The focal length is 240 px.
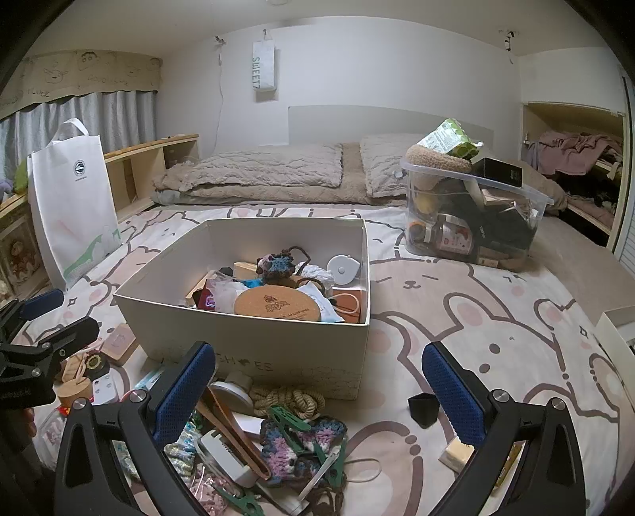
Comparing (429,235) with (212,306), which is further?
(429,235)

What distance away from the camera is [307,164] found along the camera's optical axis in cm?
90.2

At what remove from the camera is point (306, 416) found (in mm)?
193

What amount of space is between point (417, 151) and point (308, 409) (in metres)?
0.50

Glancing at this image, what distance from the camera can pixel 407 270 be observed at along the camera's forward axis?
0.48 metres

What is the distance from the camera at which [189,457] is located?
0.485ft

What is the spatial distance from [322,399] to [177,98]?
5.443 feet

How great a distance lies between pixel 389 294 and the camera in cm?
40.9

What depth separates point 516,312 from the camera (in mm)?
330

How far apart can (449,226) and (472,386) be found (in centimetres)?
48.7

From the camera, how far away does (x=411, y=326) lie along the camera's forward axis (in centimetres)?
33.7

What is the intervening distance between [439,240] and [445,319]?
22.2cm

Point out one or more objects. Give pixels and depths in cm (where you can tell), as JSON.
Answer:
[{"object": "cork coaster", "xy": [275, 305], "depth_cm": 26.5}, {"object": "black cap", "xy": [424, 409], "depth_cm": 20.6}, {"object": "rope coil", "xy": [290, 397]}, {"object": "clear plastic bin", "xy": [472, 214]}, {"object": "white cardboard box", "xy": [278, 341], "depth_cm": 20.4}]

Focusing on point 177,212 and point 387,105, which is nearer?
point 177,212

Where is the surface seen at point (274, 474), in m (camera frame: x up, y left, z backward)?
(-0.156, 0.036, -0.139)

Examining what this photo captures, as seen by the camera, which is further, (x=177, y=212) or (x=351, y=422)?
(x=177, y=212)

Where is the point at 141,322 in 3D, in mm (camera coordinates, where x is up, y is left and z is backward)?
(-59, 216, -233)

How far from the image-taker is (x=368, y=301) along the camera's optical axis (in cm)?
20.9
